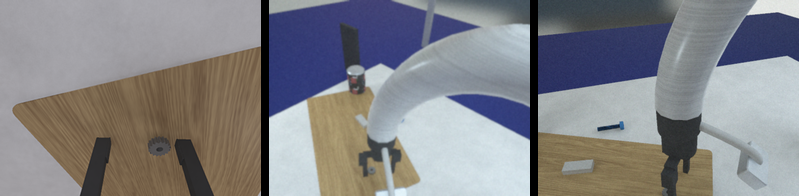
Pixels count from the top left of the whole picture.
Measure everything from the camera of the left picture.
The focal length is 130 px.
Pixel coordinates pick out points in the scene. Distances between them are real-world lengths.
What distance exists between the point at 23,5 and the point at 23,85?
0.196ft

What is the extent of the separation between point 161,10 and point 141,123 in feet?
0.31

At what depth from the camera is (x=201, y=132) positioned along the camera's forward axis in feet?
0.47

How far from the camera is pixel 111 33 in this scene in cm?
9.2

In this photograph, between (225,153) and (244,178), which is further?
(244,178)

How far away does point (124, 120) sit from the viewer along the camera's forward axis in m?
0.13

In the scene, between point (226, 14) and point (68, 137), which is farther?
point (68, 137)

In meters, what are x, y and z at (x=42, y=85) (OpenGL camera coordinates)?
(-0.073, 0.010, -0.111)

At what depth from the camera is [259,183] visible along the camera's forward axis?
20.6 cm

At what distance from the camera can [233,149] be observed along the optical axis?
160 millimetres

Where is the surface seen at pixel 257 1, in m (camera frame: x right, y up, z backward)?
(0.079, 0.060, -0.084)

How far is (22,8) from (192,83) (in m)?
0.13

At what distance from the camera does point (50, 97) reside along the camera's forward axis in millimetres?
116

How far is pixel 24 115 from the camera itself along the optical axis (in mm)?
125

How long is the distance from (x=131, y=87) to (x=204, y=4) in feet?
0.24

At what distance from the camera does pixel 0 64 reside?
0.10 metres

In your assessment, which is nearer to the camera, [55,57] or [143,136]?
[55,57]

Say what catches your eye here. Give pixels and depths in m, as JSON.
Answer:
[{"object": "gear", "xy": [158, 143], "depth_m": 0.139}]
